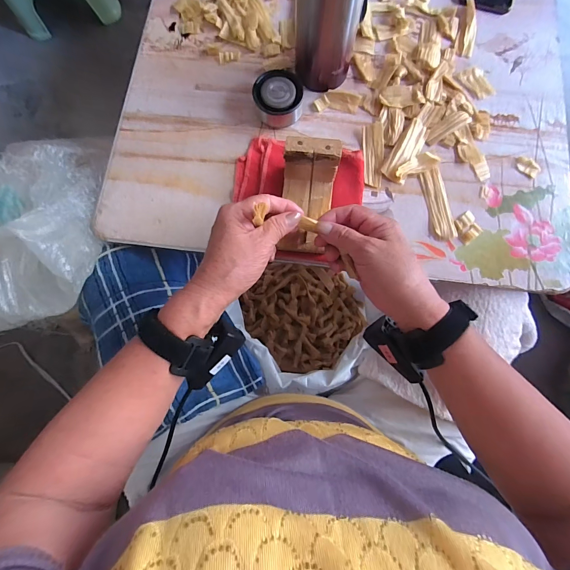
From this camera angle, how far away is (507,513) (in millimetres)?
231

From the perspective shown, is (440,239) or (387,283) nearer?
(387,283)

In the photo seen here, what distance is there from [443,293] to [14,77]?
56.97 inches

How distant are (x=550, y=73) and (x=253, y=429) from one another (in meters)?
0.61

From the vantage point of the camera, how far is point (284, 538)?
18.9 cm

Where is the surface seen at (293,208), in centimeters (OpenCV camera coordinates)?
(0.9, -7.9, 32.0)

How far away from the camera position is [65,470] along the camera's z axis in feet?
0.82

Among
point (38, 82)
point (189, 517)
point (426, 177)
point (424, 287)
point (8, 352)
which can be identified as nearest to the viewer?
point (189, 517)

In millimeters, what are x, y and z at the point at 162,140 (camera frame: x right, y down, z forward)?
(-166, -199, 426)

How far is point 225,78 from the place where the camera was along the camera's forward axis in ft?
1.44

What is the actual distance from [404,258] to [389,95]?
27.3cm

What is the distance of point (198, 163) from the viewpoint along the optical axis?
0.42 metres

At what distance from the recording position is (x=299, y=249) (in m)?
0.38

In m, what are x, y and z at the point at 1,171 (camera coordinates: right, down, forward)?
(-0.392, -0.160, 0.442)

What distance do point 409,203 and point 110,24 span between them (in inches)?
51.33

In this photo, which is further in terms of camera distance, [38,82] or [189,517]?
[38,82]

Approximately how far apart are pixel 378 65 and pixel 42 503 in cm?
58.9

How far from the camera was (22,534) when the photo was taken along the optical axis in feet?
0.73

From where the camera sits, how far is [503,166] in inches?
16.18

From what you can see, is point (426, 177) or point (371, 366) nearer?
point (426, 177)

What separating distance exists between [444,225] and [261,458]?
330mm

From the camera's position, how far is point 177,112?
43.3 cm

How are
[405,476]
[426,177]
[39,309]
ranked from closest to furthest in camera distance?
[405,476] < [39,309] < [426,177]
